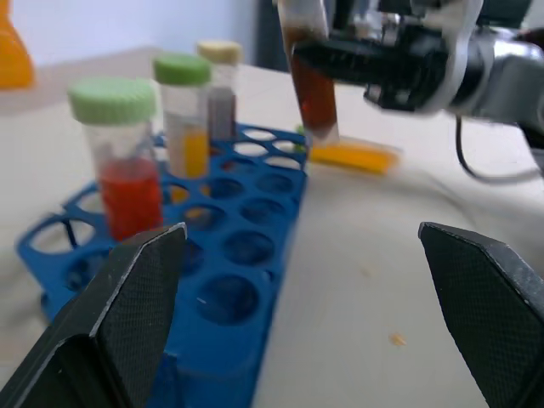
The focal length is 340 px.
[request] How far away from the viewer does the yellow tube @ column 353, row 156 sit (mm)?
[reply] Roughly 360 mm from the viewpoint.
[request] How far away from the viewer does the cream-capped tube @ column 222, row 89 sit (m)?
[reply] Around 0.261 m.
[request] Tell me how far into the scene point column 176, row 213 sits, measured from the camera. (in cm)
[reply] 19.5 cm or so.
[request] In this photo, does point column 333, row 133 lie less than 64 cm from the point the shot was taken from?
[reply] yes
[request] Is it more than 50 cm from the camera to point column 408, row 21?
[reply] no
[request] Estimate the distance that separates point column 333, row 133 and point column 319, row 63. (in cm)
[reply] Around 6.3 cm.
